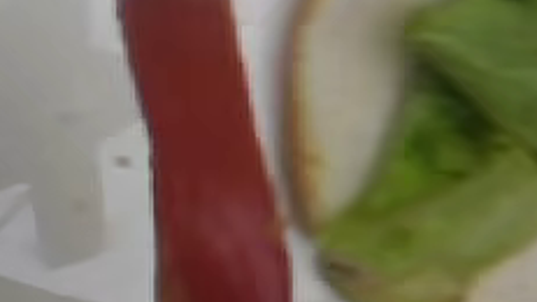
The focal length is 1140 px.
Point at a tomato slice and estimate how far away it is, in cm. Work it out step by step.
Pixel: (222, 245)
Edges: (156, 231), (279, 219)
Size in the image = sqrt((279 - 156)^2 + (231 - 219)^2) = 124 px
Actual size ≈ 1.2 cm
Distance = focal length * actual size / size in the image = 1140 * 1.2 / 124 = 11.0 cm
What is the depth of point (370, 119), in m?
0.224
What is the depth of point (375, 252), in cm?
22.2
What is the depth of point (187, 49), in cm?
11.4
